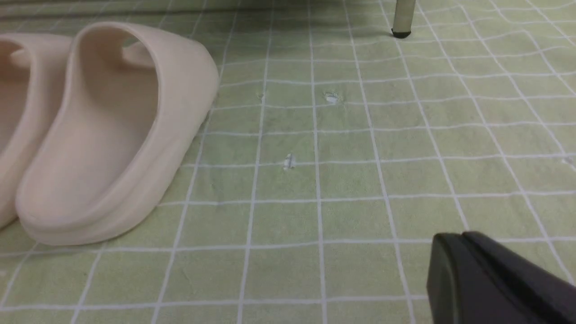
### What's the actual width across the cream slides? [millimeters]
101

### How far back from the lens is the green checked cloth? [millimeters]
260

